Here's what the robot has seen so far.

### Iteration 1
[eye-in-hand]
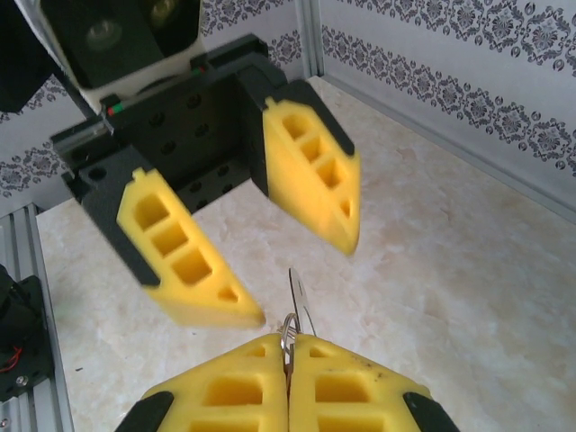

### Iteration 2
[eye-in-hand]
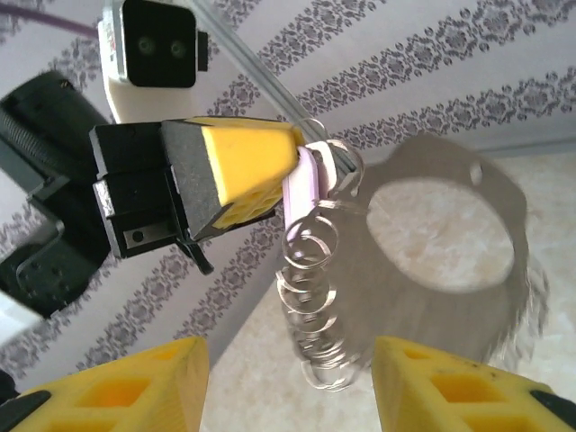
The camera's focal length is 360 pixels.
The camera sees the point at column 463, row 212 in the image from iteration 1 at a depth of 55 centimeters.
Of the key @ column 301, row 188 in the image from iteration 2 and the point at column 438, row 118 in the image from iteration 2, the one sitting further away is the point at column 438, row 118 in the image from iteration 2.
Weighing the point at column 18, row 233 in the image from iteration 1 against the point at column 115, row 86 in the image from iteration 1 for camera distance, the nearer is the point at column 115, row 86 in the image from iteration 1.
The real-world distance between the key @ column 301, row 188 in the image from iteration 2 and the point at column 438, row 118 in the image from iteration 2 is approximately 60 centimeters.
